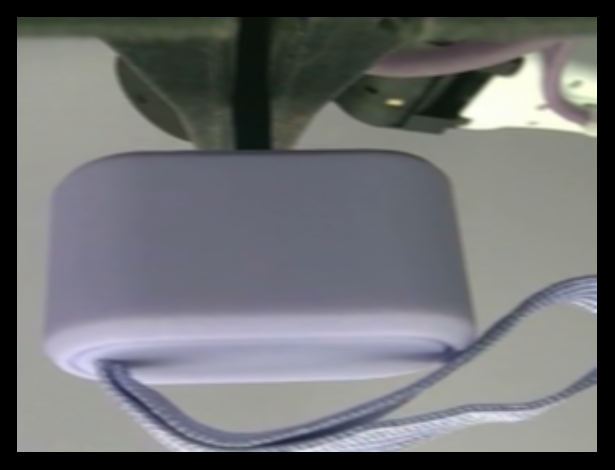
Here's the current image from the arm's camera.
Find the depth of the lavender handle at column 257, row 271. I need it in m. 0.083 m
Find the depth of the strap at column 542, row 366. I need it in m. 0.698 m
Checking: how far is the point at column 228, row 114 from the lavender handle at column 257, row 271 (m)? 0.035 m
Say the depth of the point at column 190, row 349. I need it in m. 0.085 m
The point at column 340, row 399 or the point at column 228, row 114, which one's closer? The point at column 228, row 114
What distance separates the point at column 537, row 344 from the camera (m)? 0.706 m
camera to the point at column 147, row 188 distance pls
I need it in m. 0.085 m
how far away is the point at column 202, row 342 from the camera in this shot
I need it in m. 0.083 m
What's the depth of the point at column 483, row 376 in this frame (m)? 0.696 m
